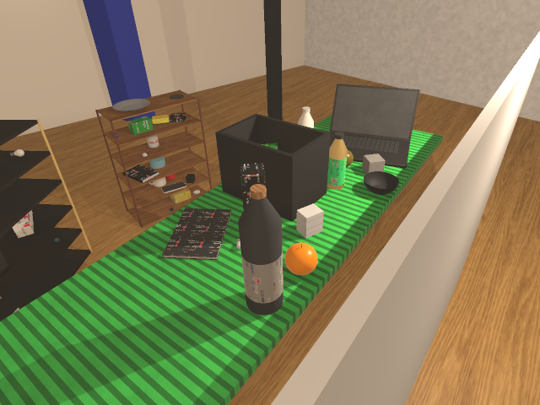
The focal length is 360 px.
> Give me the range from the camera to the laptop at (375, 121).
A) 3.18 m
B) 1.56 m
B)
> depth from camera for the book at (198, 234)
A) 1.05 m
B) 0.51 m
A)
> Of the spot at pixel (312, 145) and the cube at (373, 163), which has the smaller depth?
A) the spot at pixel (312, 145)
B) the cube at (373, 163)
A)
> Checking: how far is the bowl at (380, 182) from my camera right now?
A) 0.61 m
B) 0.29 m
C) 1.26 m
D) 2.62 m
C)
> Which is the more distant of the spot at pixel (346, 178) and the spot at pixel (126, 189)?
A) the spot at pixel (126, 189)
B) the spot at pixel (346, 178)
A)
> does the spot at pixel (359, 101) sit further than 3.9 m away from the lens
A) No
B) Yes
A)
